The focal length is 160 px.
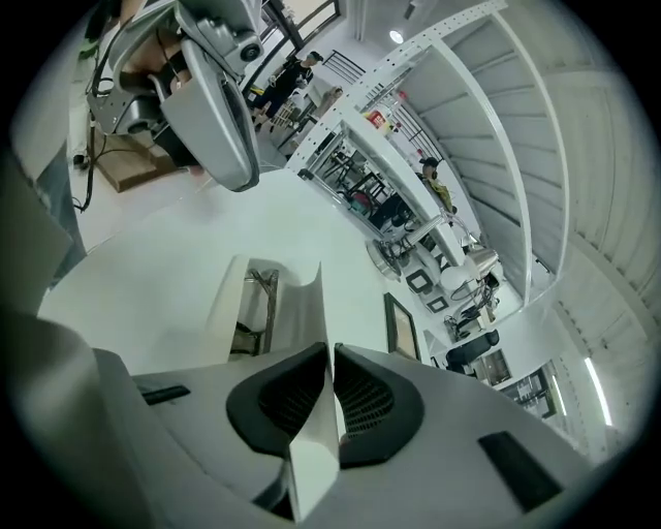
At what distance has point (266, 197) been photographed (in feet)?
0.86

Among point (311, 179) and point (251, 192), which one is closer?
point (251, 192)

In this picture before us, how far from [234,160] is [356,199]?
1993 millimetres

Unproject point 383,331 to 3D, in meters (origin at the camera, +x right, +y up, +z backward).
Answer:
(0.100, -0.124, -0.270)

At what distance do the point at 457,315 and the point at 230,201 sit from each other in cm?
121.2

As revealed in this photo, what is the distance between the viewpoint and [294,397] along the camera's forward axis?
0.06 metres

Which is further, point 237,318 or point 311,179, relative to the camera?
point 311,179

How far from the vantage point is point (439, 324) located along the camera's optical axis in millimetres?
1196

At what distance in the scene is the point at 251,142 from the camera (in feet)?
0.29

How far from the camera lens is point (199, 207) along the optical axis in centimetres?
15.1

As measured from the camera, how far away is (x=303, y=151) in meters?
0.43

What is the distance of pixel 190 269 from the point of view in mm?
113

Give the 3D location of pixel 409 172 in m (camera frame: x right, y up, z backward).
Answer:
(0.259, 0.303, -0.433)

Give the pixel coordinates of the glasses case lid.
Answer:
(302,310)

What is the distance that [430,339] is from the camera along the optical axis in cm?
139.0

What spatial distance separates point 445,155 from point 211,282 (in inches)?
51.54

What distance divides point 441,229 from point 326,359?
65.7 cm

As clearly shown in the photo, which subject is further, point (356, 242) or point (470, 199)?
point (470, 199)
